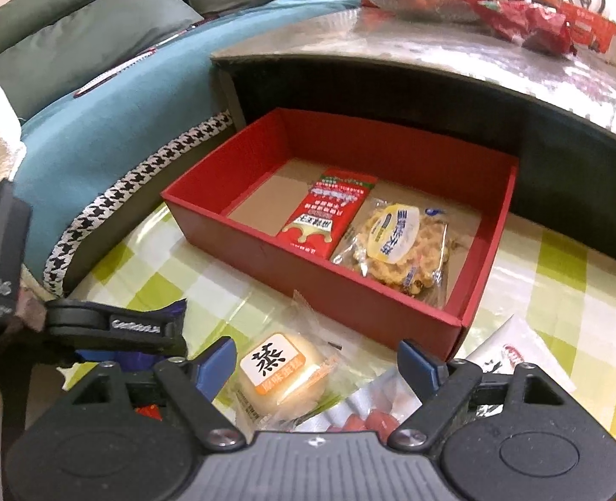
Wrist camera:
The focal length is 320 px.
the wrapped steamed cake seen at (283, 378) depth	7.0 inches
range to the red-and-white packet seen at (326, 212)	12.0 inches
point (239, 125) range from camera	17.4 inches
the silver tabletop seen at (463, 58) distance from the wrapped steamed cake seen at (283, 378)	12.0 inches
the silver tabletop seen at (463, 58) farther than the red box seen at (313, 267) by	1.2 inches
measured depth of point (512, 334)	7.0 inches
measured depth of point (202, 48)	14.9 inches
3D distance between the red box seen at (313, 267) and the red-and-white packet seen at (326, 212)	4.6 inches
